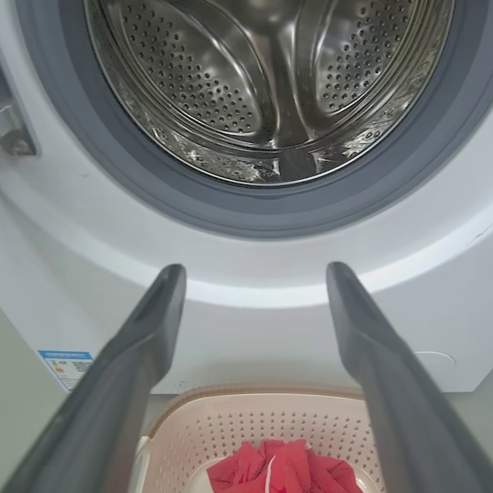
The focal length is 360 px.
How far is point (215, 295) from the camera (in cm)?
39.1
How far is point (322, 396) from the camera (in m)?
0.406
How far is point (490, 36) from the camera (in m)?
0.235
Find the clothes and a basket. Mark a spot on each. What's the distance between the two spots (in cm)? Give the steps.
Clothes: at (287, 484), depth: about 34.8 cm
Basket: at (250, 430), depth: about 45.2 cm
Difference in the image plane: about 3.9 cm
Depth difference = 45.2 - 34.8 = 10.4 cm
Distance = sqrt(difference in the image plane^2 + depth difference^2) = sqrt(3.9^2 + 10.4^2) = 11.1 cm
